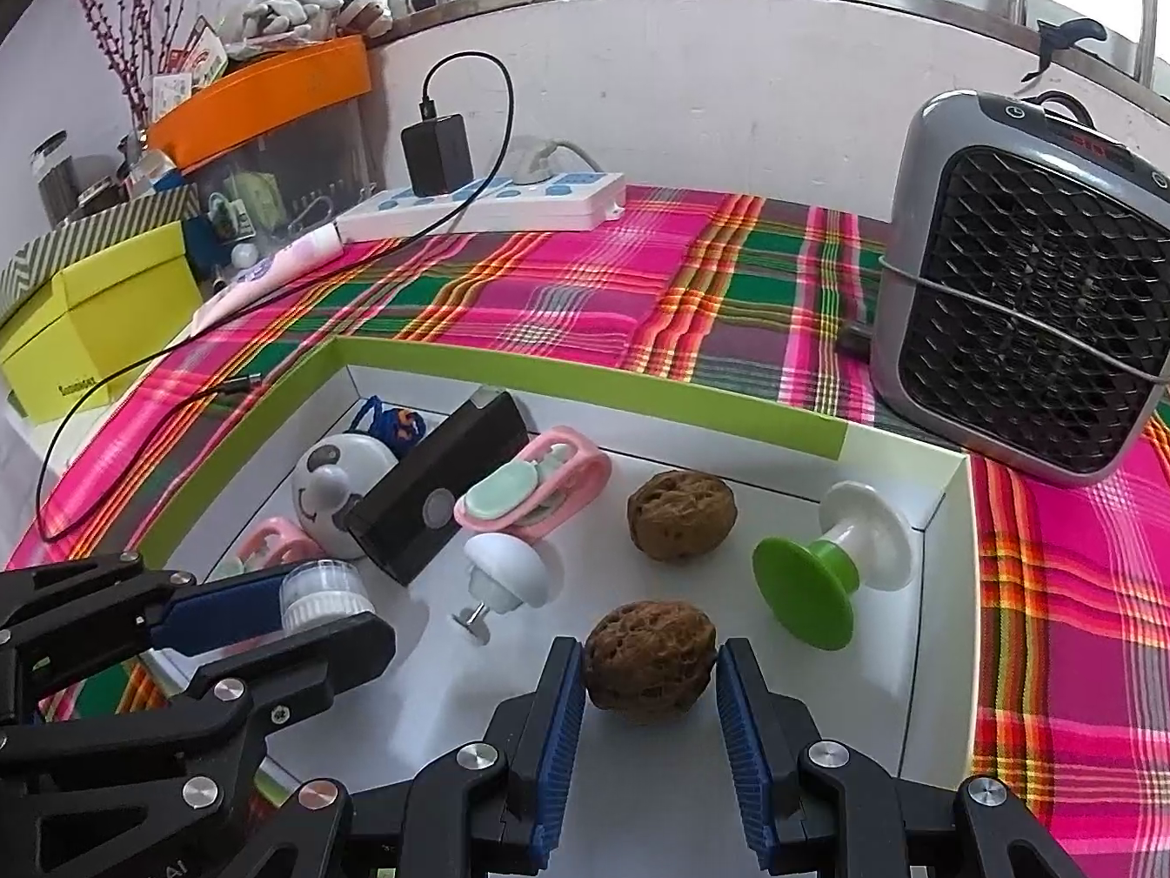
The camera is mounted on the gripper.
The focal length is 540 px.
Would the brown wrinkled walnut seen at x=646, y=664 be too wide for fingers opened to 4cm?
[1] Yes [2] No
2
To put the brown wrinkled walnut where the grey fan heater is, should it go right or left in the photo?
[1] left [2] right
2
Considering only the vertical axis of the image, is the grey fan heater down or up from the brown wrinkled walnut?
[1] down [2] up
2
